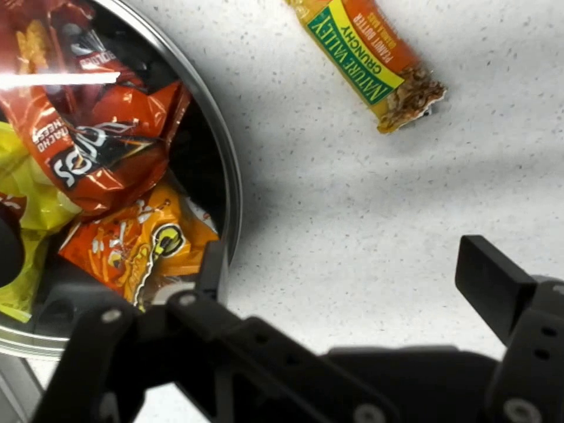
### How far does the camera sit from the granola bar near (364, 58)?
It's about 26.3 centimetres away.

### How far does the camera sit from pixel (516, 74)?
It's about 29.2 centimetres away.

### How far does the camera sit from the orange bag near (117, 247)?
It's about 28.1 centimetres away.

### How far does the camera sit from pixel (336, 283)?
It's about 37.2 centimetres away.

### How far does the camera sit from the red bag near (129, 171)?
It's about 26.1 centimetres away.

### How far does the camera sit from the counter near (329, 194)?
It's about 33.4 centimetres away.

